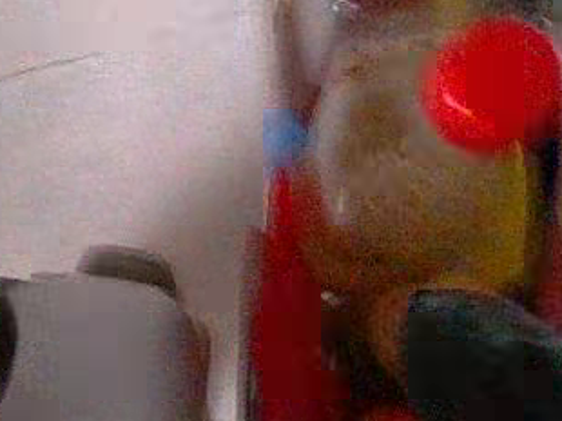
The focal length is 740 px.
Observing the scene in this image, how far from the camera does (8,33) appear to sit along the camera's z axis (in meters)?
0.588

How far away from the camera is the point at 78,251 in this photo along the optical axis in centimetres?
55.8

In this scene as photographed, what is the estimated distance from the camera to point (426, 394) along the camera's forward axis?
0.316 ft

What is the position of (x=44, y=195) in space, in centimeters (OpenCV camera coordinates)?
(-18.8, -1.3, 56.5)

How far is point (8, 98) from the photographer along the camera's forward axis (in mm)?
577

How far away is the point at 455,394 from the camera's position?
8.9cm

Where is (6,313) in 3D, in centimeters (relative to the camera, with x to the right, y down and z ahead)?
(-3.7, 1.4, 9.5)

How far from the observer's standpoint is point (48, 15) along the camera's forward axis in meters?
0.592

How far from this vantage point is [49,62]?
0.585 m

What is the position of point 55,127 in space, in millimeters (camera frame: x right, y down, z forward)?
(-182, -67, 575)

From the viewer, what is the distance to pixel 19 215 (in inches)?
22.06

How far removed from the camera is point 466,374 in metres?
0.086

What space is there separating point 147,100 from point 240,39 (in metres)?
0.089
